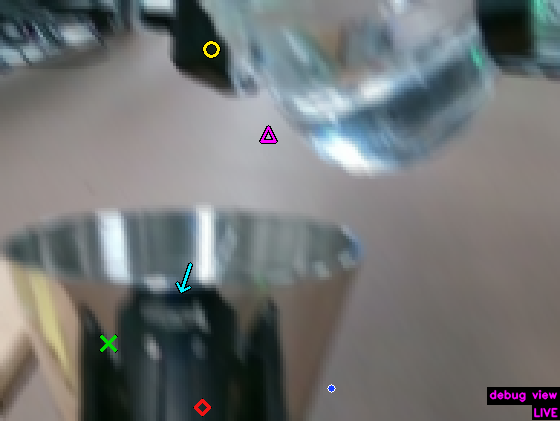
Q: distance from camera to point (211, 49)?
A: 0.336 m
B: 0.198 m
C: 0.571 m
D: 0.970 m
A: B
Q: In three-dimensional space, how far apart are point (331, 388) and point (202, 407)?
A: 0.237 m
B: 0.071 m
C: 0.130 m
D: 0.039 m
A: A
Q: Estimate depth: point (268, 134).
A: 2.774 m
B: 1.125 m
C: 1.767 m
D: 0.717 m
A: D
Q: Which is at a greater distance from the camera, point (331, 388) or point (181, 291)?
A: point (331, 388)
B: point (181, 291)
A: A
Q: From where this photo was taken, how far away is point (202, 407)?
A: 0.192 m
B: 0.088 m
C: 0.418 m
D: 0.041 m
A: B
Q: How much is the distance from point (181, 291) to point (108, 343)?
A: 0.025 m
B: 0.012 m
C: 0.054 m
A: B
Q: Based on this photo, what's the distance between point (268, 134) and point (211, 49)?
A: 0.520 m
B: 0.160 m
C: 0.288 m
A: A
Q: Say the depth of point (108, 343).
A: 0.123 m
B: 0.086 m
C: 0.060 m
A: B
